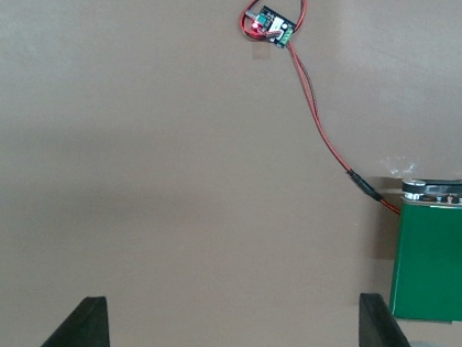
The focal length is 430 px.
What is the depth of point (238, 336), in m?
0.61
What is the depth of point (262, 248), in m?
0.59
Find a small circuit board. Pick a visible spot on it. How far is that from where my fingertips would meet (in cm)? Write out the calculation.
Where the fingertips would meet: pixel (236, 305), depth ≈ 16.4 cm
Small circuit board: pixel (267, 22), depth ≈ 54.3 cm
Ahead = object depth − fingertip depth = 54.3 − 16.4 = 37.9 cm
Right of the fingertips ≈ 1.6 cm
Down from the fingertips ≈ -21.6 cm
Distance = √(ahead² + right² + down²) = √(37.9² + 1.6² + (-21.6)²) = 43.7 cm
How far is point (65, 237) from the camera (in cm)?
58.5
